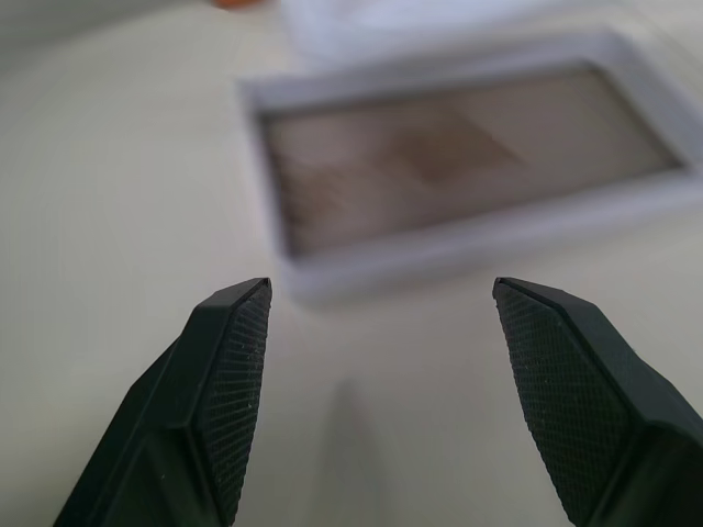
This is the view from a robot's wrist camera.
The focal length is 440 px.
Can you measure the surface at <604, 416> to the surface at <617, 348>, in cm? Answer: Approximately 1.1 centimeters
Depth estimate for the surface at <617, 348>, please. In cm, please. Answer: Approximately 6.6 centimeters
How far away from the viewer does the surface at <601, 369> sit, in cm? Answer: Approximately 6.3 centimeters
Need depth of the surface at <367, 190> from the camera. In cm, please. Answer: Approximately 17.6 centimeters
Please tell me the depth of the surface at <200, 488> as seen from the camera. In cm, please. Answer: Approximately 6.2 centimeters
